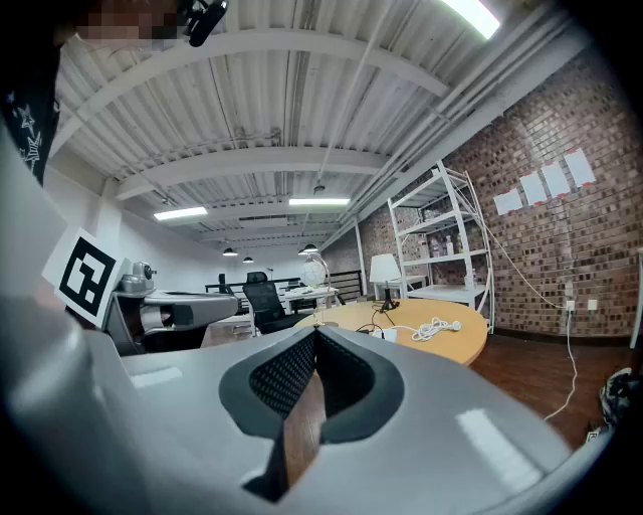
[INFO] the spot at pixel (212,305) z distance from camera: 14 centimeters
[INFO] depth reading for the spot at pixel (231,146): 160 centimeters
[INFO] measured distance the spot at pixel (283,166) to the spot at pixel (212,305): 209 centimeters
